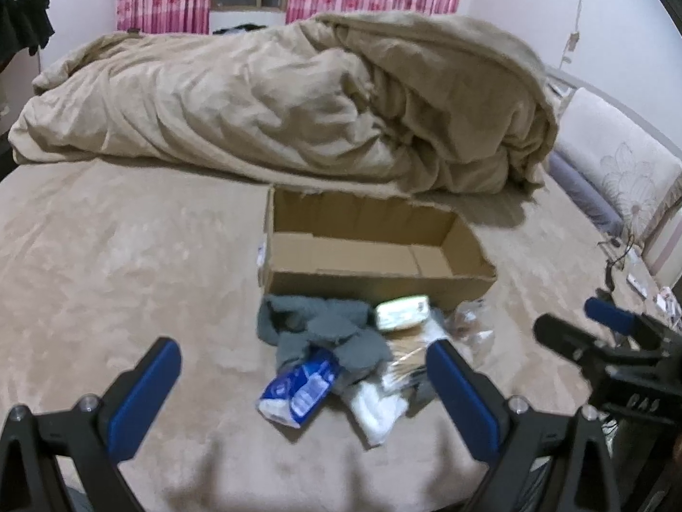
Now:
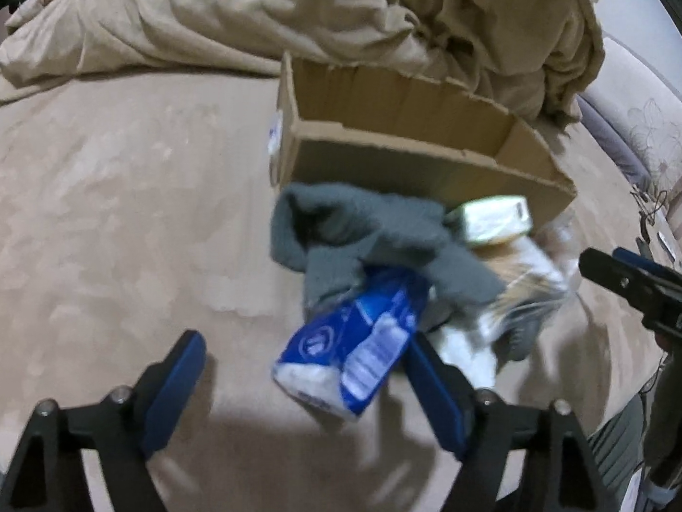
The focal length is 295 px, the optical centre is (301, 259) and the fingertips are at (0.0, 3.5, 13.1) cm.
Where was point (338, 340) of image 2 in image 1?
[291, 386]
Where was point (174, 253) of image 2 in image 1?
[197, 331]
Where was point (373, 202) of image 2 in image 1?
[317, 307]
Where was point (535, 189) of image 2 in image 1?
[450, 283]
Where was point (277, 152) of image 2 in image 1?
[262, 266]
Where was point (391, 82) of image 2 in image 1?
[349, 202]
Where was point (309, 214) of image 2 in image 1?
[279, 313]
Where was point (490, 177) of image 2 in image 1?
[405, 282]
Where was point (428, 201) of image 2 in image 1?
[358, 301]
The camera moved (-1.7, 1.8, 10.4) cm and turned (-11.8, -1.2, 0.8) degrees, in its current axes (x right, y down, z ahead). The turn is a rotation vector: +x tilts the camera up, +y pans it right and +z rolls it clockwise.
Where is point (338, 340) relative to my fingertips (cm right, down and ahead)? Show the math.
In image 1: (291, 386)
Lens distortion: too large to triangulate
Depth by eye: about 11.2 cm
Right of the camera = (x - centre x) * depth / focal length = (338 - 301) * 11.2 / 295 = 1.4 cm
Down from the camera = (y - centre y) * depth / focal length = (340 - 259) * 11.2 / 295 = 3.1 cm
From the fingertips = (right, down, depth) - fingertips = (1.4, 3.1, 11.2) - (0.0, 3.5, 13.1) = (1.4, -0.4, -1.9) cm
If I closed now, would that point be between the fingertips? yes
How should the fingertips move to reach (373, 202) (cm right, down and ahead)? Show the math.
In image 1: (317, 307)
Lens distortion: small
With the camera's turn undone = (317, 307) rotated by (11.8, 1.2, -0.8) degrees = (323, 246)
Disparity in x = 323 - 373 = -50 px
Pixels from centre = 323 - 301 = 22 px
Depth = (focal length * move right - pixels from centre * move ahead) / disparity = (295 * (-1.7) - 22 * 10.4) / (-50) = (-501.5 - 228.8) / (-50) = -730.3 / (-50) = 14.6 cm
Right of the camera: about 3.7 cm
Down from the camera: about -2.9 cm
From the fingertips = (right, down, depth) - fingertips = (3.7, -2.9, 14.6) - (0.0, 3.5, 13.1) = (3.7, -6.4, 1.5) cm
If I closed now, would that point be between the fingertips? no
